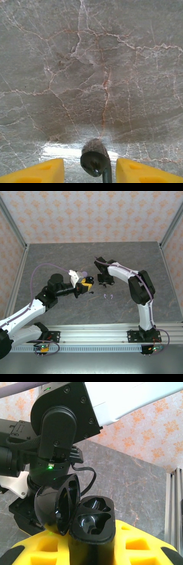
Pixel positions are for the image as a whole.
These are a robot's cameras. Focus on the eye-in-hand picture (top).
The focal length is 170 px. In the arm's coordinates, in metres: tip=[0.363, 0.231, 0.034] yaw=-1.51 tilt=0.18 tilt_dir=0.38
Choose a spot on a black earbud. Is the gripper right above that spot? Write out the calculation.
Black earbud: pixel (96, 163)
Spot straight below the gripper: (91, 153)
Offset right in the picture ≈ 0.004 m
Offset up in the picture ≈ -0.005 m
Picture right, in the arm's axes = (cos(yaw), sin(yaw)) = (cos(-1.51), sin(-1.51)) = (0.061, -0.998)
Picture up, in the arm's axes = (-sin(yaw), cos(yaw)) = (0.998, 0.061)
Move = offset right * picture right + offset up * picture up = 0.004 * (0.061, -0.998) + (-0.005) * (0.998, 0.061) = (-0.005, -0.004) m
New position = tip + move = (0.363, 0.231) + (-0.005, -0.004) = (0.358, 0.227) m
Distance to move = sqrt((-0.005)^2 + (-0.004)^2) = 0.006 m
Lined up (within 0.02 m)? 0.006 < 0.02, so yes
